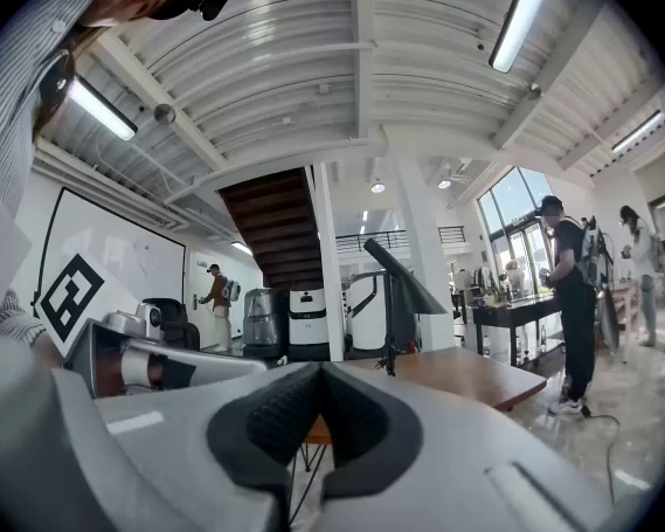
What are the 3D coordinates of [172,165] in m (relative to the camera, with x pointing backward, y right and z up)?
(-1.630, -2.058, 1.356)

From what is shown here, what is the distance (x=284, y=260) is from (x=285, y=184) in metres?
1.354

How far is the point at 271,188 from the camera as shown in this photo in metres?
2.278

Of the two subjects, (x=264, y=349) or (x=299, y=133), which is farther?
(x=264, y=349)

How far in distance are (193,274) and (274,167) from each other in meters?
2.664

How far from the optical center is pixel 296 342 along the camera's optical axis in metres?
2.211

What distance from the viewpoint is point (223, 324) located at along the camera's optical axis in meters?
2.872

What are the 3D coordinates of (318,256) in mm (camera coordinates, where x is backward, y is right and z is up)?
(-3057, -243, 164)

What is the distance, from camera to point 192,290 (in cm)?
283.6

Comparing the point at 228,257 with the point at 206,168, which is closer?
the point at 206,168

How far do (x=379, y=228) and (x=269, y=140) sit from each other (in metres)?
7.097

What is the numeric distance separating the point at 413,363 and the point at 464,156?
8.324ft

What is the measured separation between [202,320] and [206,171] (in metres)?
2.787

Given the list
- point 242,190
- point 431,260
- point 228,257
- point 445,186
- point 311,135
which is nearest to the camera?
point 431,260

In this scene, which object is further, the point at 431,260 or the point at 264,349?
the point at 264,349

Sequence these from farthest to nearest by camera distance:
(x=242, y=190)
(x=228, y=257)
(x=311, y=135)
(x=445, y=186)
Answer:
1. (x=445, y=186)
2. (x=228, y=257)
3. (x=242, y=190)
4. (x=311, y=135)

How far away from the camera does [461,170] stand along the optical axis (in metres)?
5.428

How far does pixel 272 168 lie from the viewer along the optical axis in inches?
74.11

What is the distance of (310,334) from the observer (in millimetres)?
2207

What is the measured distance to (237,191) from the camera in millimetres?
2201

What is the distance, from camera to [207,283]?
325.2cm

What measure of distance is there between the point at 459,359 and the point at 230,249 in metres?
4.800

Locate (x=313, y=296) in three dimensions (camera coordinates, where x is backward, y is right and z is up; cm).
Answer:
(-232.0, -24.8, -40.6)
